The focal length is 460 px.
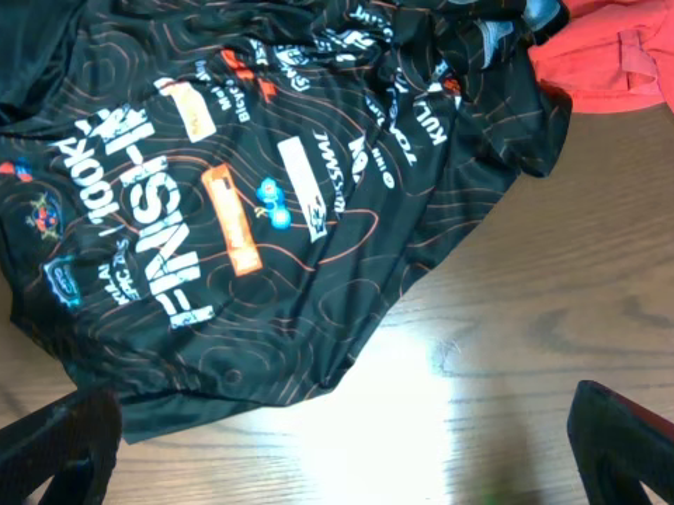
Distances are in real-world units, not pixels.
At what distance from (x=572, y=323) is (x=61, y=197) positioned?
0.490 metres

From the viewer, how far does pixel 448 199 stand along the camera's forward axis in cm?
38.7

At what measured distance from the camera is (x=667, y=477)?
6.7 cm

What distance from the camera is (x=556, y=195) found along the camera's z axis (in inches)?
15.03

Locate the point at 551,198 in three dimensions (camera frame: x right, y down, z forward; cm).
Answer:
(18.2, -4.6, 38.3)

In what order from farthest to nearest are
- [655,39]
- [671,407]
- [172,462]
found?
1. [172,462]
2. [671,407]
3. [655,39]

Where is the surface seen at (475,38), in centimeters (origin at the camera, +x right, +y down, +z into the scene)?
(10.4, -16.1, 33.9)

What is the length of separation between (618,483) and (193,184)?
40.1 centimetres

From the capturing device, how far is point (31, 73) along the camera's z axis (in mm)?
416

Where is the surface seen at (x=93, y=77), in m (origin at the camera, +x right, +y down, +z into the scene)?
(-0.225, -0.161, 0.420)

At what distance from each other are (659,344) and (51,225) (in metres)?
0.571

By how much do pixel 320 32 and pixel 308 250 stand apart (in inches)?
7.24

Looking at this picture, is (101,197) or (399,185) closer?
(399,185)

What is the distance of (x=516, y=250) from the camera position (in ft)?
1.287

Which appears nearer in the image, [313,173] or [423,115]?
[423,115]

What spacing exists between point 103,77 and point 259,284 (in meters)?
0.238

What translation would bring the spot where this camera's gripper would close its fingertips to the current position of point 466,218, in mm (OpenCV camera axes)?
(110, -64, 293)

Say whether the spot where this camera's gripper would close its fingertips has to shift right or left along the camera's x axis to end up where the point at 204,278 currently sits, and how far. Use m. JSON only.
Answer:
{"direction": "left", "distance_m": 0.124}

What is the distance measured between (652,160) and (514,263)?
137mm

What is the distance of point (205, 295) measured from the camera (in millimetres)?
424

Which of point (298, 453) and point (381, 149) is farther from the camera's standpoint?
point (298, 453)

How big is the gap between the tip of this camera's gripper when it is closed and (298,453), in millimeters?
390

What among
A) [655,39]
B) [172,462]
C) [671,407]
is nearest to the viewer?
[655,39]

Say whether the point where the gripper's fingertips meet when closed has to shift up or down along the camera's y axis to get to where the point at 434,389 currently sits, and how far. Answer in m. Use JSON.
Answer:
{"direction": "down", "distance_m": 0.092}

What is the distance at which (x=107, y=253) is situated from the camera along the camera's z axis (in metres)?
0.437

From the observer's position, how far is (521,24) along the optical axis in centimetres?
33.6

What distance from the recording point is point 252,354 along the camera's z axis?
0.426 m
